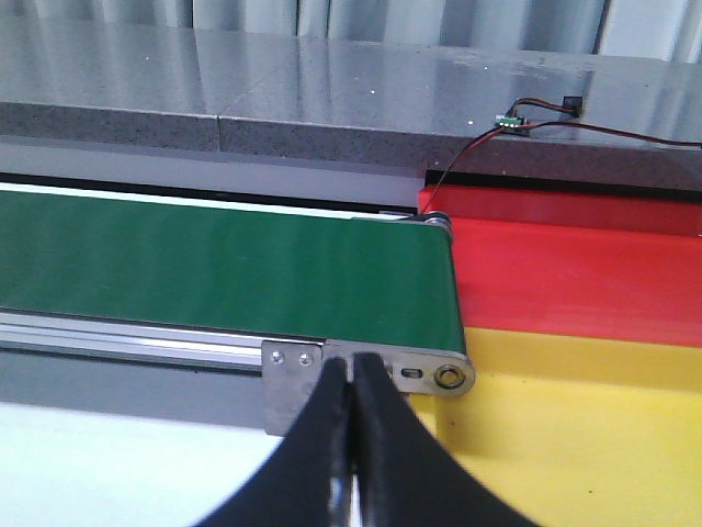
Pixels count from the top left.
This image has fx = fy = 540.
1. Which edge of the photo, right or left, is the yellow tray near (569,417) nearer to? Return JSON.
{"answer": "right"}
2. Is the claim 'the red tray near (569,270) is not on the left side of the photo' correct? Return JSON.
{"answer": "yes"}
